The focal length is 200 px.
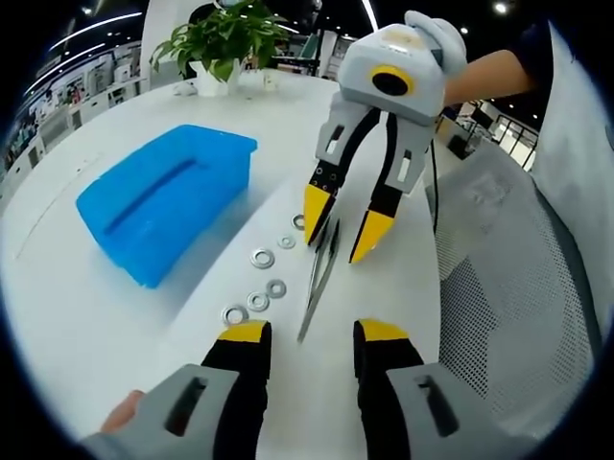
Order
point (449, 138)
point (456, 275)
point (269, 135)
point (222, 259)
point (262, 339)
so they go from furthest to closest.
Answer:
point (449, 138), point (269, 135), point (456, 275), point (222, 259), point (262, 339)

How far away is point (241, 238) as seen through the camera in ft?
0.566

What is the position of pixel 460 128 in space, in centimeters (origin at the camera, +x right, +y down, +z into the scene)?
(357.0, -240.6, 328.3)

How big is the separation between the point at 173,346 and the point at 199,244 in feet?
0.295

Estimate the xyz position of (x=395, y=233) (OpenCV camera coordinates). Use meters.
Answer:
(0.100, 0.003, 0.219)

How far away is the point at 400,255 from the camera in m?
0.198

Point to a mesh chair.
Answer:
(508, 317)

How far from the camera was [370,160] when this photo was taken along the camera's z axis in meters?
0.335

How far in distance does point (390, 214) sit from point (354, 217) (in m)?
0.076

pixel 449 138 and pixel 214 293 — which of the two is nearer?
pixel 214 293

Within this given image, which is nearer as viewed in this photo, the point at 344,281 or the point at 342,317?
the point at 342,317

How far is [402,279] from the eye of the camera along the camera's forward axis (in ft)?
0.583

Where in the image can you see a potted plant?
(225, 43)

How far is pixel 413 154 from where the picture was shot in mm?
134

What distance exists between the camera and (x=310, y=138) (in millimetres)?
345

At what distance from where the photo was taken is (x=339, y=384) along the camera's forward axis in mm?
108

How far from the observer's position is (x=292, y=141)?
32.1 cm

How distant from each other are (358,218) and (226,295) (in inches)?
6.22

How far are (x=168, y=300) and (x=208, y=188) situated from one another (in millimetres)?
96
